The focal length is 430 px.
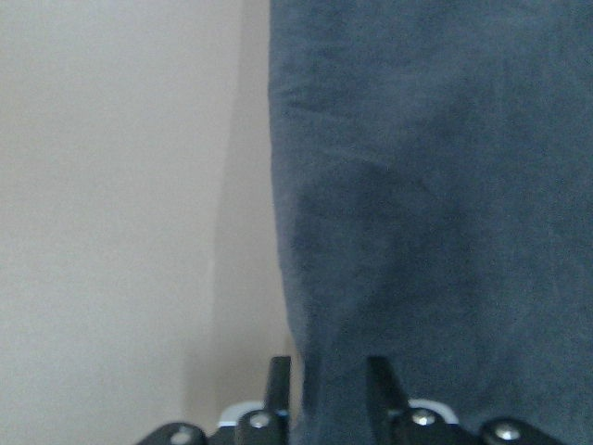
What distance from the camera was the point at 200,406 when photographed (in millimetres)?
147

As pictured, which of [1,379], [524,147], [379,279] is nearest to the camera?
[1,379]

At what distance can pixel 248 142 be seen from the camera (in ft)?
0.598

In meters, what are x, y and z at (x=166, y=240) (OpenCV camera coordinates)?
(-0.049, 0.006, 0.162)

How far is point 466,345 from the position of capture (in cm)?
17.5

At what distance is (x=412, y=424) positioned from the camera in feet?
0.345

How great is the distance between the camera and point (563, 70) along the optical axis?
0.709 feet

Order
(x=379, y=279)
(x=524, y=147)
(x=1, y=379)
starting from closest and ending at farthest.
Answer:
1. (x=1, y=379)
2. (x=379, y=279)
3. (x=524, y=147)

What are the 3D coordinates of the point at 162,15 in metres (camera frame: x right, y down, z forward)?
(-0.060, -0.093, 0.192)

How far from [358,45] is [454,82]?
4.7cm

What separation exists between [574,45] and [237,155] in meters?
0.183

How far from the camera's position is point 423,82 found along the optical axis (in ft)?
0.636

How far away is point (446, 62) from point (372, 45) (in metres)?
0.035

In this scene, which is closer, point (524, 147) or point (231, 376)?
point (231, 376)

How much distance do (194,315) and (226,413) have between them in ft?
0.176

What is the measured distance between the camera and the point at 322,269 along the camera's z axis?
16.5 cm

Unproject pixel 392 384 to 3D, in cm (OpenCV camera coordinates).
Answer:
(2.8, 4.7, 12.7)

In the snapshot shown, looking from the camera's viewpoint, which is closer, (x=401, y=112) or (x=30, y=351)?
(x=30, y=351)

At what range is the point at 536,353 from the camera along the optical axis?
0.182 m

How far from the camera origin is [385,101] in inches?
7.39

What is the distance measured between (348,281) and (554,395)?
10.3 cm

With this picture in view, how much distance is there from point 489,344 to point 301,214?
0.095 metres

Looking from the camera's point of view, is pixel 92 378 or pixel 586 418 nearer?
pixel 92 378
